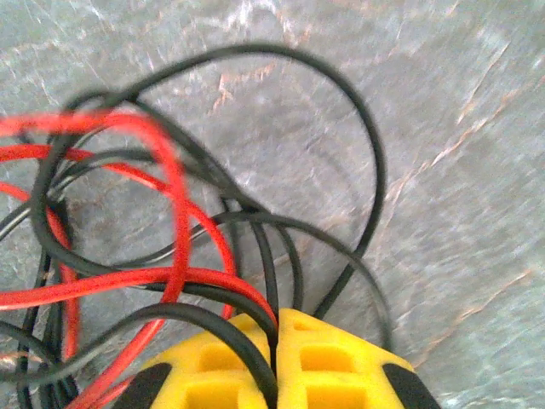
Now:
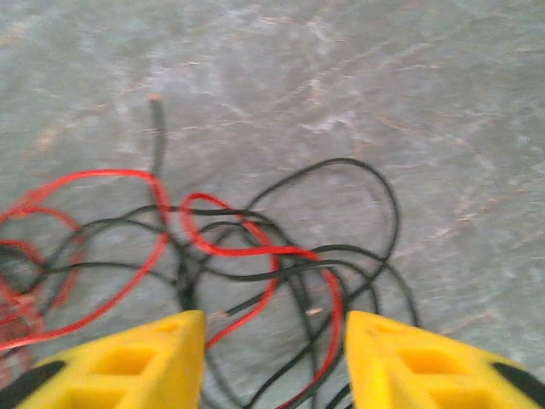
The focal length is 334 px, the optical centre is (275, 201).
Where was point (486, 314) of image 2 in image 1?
[528, 272]
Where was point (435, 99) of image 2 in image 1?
out of view
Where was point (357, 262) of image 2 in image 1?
[316, 223]
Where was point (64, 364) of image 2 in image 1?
on the gripper
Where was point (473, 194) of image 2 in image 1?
[480, 89]
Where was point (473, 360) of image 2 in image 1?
on the gripper
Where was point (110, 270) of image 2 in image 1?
out of view
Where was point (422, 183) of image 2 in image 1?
[401, 83]
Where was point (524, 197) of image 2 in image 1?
out of view
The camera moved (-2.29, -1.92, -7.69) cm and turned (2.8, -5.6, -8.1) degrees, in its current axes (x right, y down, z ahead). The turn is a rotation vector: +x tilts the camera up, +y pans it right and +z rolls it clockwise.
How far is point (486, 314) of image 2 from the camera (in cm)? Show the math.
Match in image 1: (528, 272)
Lens distortion: small
Without the rotation = (528, 272) rotated by (-2.8, 5.6, 8.1) degrees = (573, 337)
Shift in x = 573 − 486 = 87 px
Pixels from centre = 573 − 275 = 298 px
Depth = (focal length × move right − pixels from centre × move ahead) ÷ shift = (334 × (-2.29) − 298 × (-7.69)) ÷ 87 = (-764.86 − (-2291.62)) ÷ 87 = 1526.76 ÷ 87 = 17.5 cm
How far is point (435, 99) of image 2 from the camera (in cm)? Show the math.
Match in image 1: out of view, so can't triangulate
Depth by eye ≈ 20.5 cm
